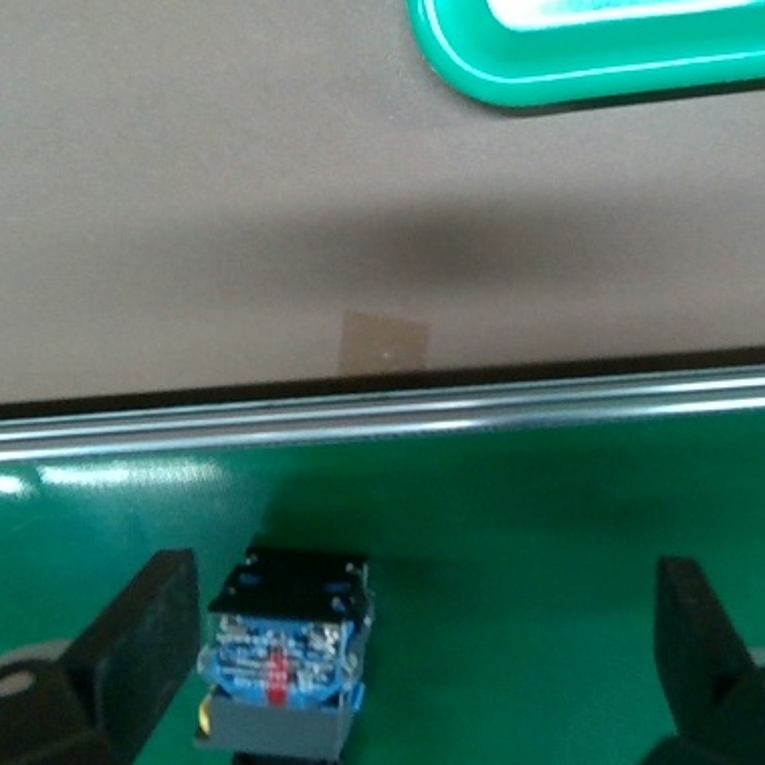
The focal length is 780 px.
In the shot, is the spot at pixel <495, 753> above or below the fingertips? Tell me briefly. In the shot, the spot at pixel <495, 753> is below the fingertips.
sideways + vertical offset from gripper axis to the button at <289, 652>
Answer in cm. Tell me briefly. The gripper should go 3.3 centimetres left and 2.1 centimetres down.
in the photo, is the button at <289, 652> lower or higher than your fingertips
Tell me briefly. The button at <289, 652> is lower in the photo.
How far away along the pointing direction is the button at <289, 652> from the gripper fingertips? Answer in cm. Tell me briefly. 0.6 centimetres along the approach axis.
